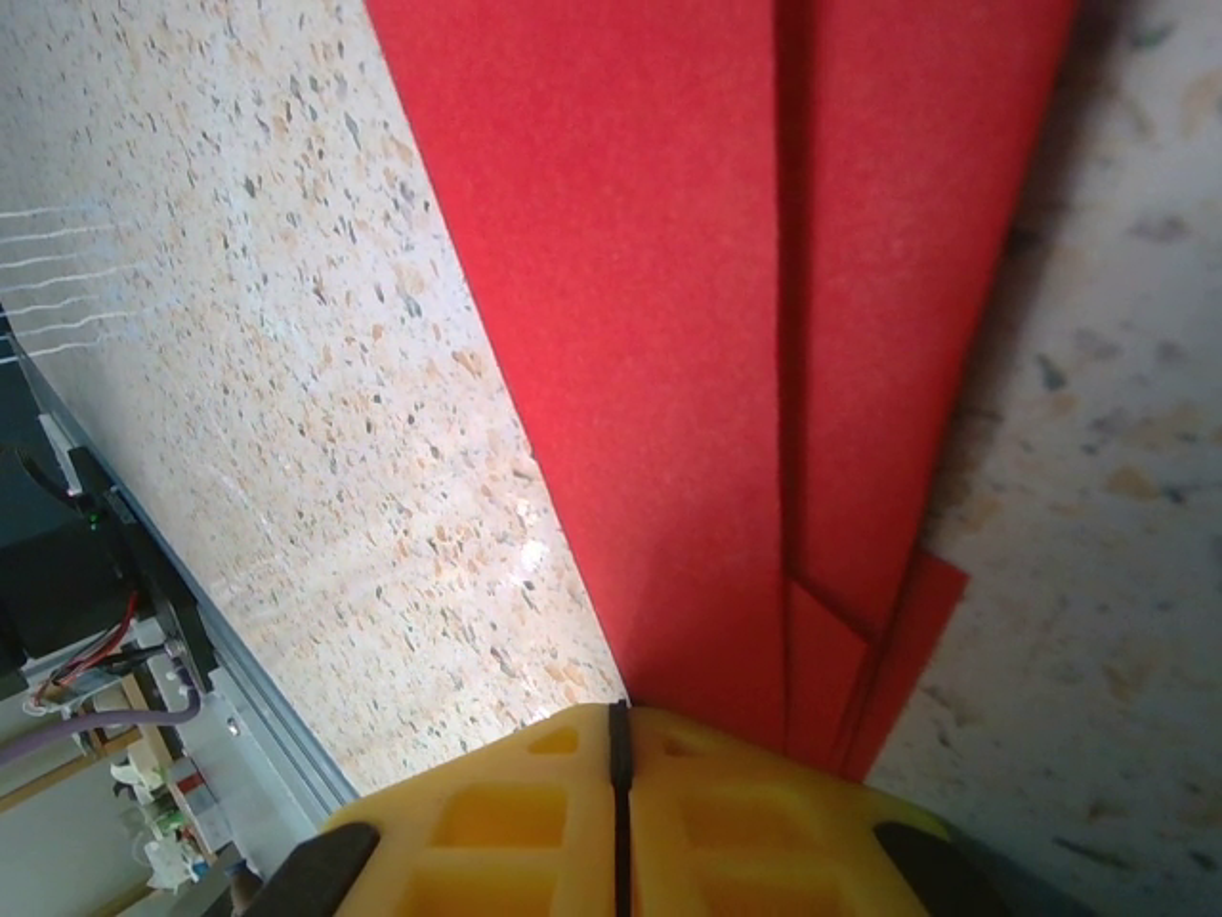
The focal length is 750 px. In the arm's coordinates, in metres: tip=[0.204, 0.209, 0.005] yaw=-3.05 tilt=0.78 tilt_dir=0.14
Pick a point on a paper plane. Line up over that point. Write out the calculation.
Paper plane: pixel (764, 287)
Spot straight below the gripper: (638, 733)
Gap right in the picture ≈ 0.017 m
Gap up in the picture ≈ 0.061 m
Picture right, in the arm's axes = (cos(yaw), sin(yaw)) = (cos(-3.05), sin(-3.05)) = (-0.996, -0.091)
Picture up, in the arm's axes = (-sin(yaw), cos(yaw)) = (0.091, -0.996)
Move = gap right * picture right + gap up * picture up = 0.017 * (-0.996, -0.091) + 0.061 * (0.091, -0.996) = (-0.011, -0.062) m
Target = tip + move = (0.204, 0.209) + (-0.011, -0.062) = (0.193, 0.147) m
Length of the move = sqrt((-0.011)^2 + (-0.062)^2) = 0.063 m
Lined up before the move (within 0.02 m)? 0.063 >= 0.02, so no
